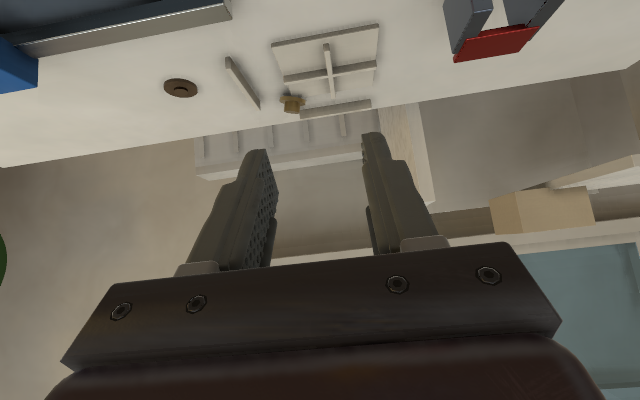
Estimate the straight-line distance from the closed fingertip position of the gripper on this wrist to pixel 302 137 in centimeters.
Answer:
128.3

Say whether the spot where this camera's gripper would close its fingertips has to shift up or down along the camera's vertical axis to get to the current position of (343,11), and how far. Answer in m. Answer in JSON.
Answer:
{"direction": "up", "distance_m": 0.203}

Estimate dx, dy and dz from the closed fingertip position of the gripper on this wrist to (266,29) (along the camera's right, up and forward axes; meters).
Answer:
(-0.064, 0.190, 0.210)

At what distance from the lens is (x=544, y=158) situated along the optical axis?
140.2 centimetres

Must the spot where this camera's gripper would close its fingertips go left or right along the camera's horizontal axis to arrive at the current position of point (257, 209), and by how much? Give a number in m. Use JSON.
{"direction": "left", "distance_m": 0.022}

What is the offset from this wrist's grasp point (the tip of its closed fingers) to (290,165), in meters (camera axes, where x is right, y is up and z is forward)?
(-0.143, 0.151, 1.301)

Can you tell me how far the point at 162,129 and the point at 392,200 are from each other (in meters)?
0.62

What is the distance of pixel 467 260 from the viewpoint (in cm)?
6.2

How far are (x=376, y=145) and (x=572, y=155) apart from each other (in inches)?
67.72

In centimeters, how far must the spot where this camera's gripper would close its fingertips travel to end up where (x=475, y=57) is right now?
27.9

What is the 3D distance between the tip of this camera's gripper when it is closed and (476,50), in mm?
269

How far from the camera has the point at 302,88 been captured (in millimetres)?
490

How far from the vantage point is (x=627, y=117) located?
1563mm

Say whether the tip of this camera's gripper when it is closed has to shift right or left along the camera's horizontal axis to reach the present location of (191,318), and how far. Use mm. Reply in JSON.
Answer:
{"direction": "left", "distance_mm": 25}

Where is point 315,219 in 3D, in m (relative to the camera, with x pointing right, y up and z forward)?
(-0.027, -0.115, 1.759)

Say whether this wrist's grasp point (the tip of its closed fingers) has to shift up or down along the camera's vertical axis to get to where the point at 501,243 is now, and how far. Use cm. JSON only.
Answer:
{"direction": "down", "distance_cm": 2.7}

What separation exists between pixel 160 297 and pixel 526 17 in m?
0.38

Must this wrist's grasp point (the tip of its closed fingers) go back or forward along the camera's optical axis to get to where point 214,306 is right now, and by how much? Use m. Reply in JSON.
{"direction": "back", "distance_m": 0.089}

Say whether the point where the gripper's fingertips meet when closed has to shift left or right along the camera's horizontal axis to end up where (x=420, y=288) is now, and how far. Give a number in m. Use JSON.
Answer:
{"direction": "right", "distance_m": 0.021}

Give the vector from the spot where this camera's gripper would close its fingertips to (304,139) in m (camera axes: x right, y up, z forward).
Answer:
(-0.071, 0.264, 1.234)
